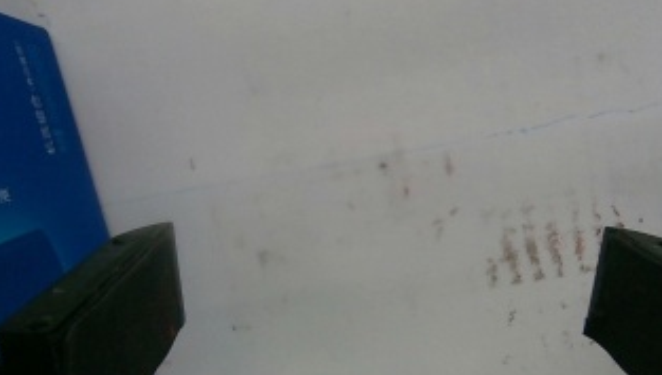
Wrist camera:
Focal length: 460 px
* **camera range to point x=360, y=147 (cm):** 23
* **true distance point x=331, y=240 to point x=360, y=147 (cm):** 5
* **estimated depth of point x=39, y=179 (cm):** 19
* **point x=339, y=304 range from camera (cm):** 24
* **sensor-to-point x=347, y=30 distance (cm):** 22
* **point x=311, y=181 ↔ point x=339, y=304 distance (cm):** 7
